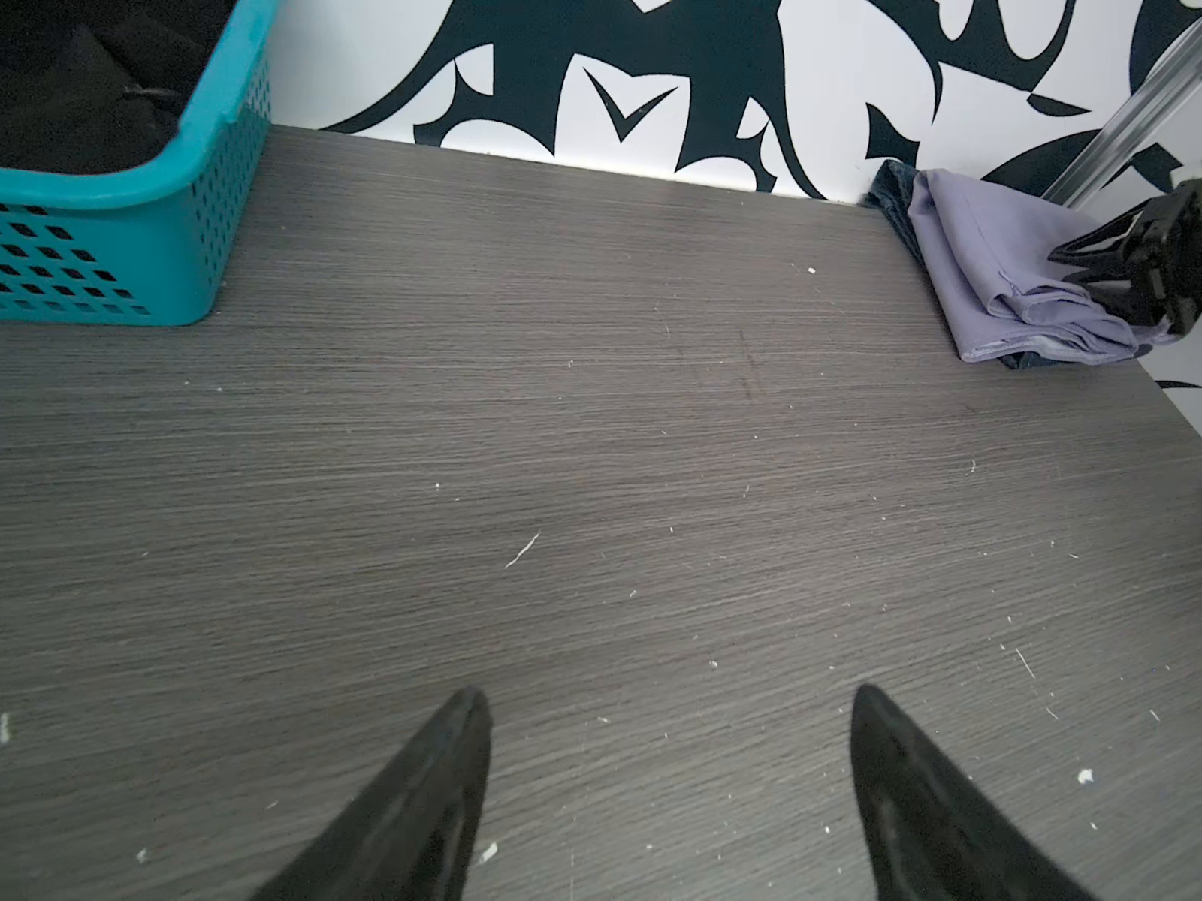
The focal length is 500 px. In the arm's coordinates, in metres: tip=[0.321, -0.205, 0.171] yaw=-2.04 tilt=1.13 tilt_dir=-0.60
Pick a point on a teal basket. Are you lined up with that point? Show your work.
Teal basket: at (121, 276)
Going straight down, the gripper lands at: (553, 788)
Gap right in the image ≈ -0.225 m
Gap up in the image ≈ 0.179 m
Image right, in the arm's axes = (cos(yaw), sin(yaw)) = (cos(-2.04), sin(-2.04)) = (-0.452, -0.892)
Image up, in the arm's axes = (-sin(yaw), cos(yaw)) = (0.892, -0.452)
Move = gap right × image right + gap up × image up = -0.225 × (-0.452, -0.892) + 0.179 × (0.892, -0.452) = (0.261, 0.120) m
Target = tip + move = (0.321, -0.205) + (0.261, 0.120) = (0.582, -0.085) m
Length of the move = √(0.261² + 0.120²) = 0.287 m
Lined up (within 0.02 m)? 0.287 ≥ 0.02, so no
